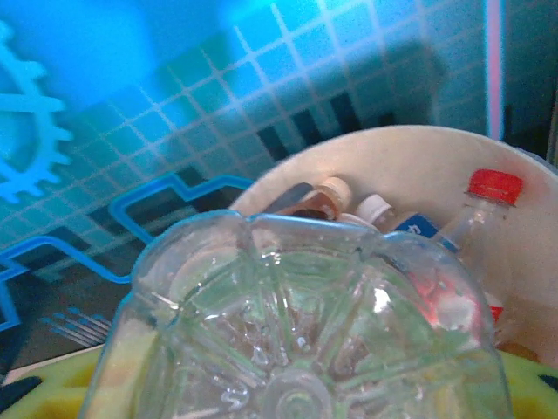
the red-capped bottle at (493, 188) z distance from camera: 21.0 centimeters
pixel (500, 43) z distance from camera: 31.6 centimeters
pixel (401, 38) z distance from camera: 31.1 centimeters
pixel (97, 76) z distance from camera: 32.4 centimeters
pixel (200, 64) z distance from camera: 32.0 centimeters
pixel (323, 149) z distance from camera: 30.9 centimeters
